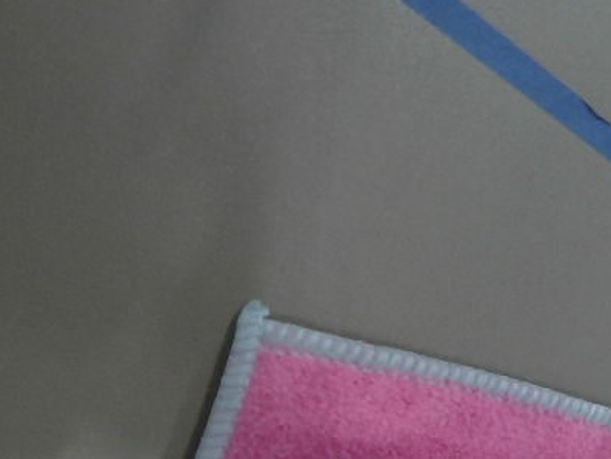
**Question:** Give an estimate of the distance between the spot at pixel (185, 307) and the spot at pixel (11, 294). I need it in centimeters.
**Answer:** 3.8 centimeters

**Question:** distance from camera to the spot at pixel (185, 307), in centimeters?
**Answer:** 16.8 centimeters

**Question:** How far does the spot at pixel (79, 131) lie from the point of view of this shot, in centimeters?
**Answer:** 15.5 centimeters

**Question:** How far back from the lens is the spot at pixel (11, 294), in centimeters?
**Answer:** 15.3 centimeters

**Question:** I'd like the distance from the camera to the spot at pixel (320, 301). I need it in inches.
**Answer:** 7.2 inches

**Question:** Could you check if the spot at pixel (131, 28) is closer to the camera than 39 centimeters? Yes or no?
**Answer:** Yes

